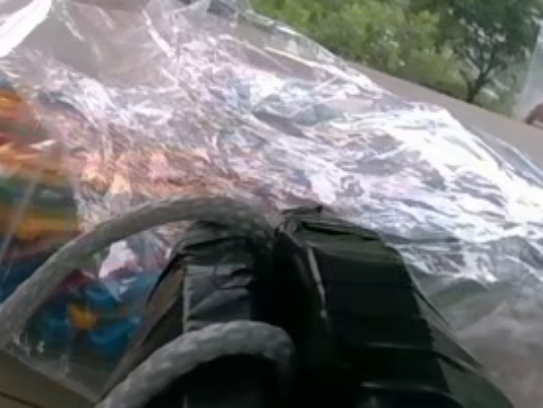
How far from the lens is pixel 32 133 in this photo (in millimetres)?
284

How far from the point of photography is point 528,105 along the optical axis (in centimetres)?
94.3

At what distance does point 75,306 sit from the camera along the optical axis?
0.251 meters

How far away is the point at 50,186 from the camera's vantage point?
26.9 cm

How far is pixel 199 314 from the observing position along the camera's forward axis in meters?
0.069

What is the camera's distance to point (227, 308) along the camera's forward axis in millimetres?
70

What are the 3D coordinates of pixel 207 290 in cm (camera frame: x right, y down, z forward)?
(-0.6, 0.8, 7.3)

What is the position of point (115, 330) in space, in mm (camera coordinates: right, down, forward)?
(-52, 42, 253)

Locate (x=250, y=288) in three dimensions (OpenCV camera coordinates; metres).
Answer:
(-0.002, 0.008, 0.075)

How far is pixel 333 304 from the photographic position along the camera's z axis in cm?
6.9

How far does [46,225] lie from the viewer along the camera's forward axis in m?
0.259

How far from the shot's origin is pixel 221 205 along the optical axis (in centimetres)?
8.8
